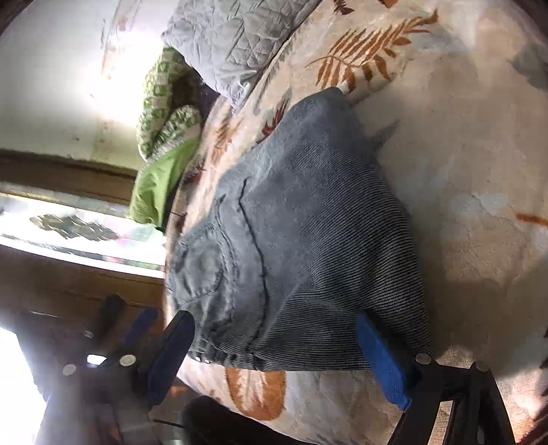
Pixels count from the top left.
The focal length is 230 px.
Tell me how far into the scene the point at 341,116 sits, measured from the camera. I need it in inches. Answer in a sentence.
The distance from the camera to the point at 341,116 is 5.5 inches.
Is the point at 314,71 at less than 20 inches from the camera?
yes
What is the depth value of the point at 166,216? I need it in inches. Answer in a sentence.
In this image, the depth of the point at 166,216 is roughly 28.0 inches.
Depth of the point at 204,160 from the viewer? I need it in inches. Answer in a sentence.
Looking through the camera, the point at 204,160 is about 24.0 inches away.
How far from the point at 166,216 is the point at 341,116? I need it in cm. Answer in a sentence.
The straight-line distance between the point at 341,116 and the point at 166,216 is 69.8 centimetres.
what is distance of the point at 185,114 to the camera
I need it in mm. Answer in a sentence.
The distance from the camera to the point at 185,114 is 607 millimetres.
